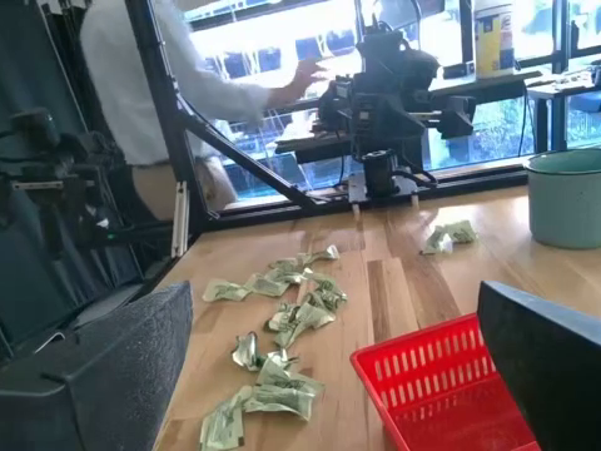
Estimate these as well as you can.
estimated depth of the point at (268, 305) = 498 mm
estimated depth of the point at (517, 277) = 450 mm
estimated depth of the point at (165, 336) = 90 mm
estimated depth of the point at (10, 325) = 2183 mm
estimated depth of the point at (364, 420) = 310 mm
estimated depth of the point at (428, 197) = 746 mm
